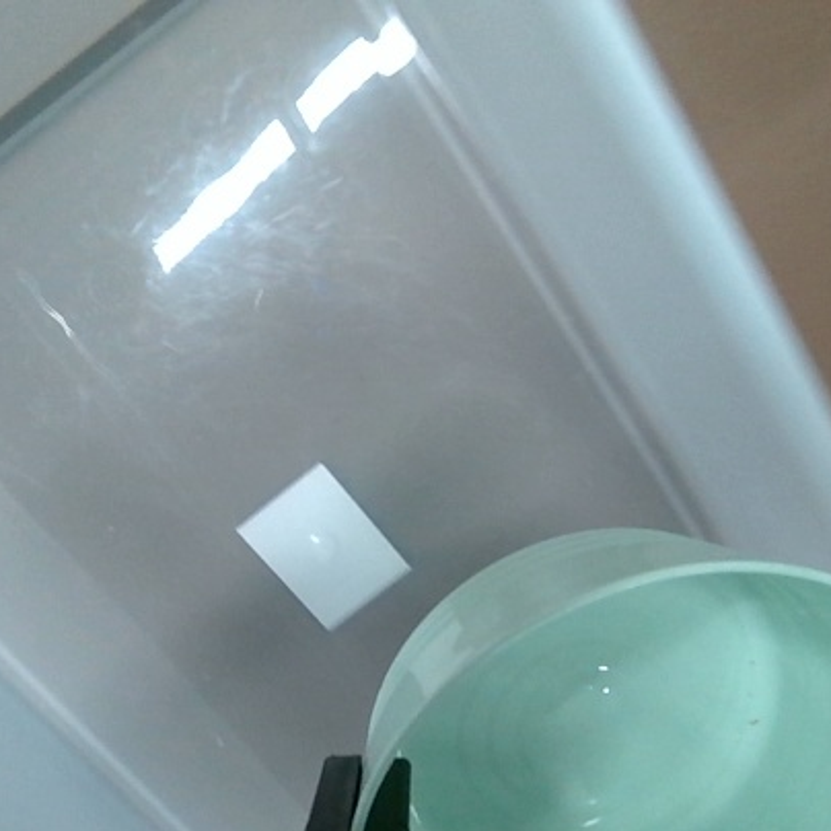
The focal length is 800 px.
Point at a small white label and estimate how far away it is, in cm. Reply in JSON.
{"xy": [321, 544], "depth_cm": 25.8}
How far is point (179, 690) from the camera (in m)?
0.27
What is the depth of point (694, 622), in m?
0.18
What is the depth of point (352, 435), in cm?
24.9
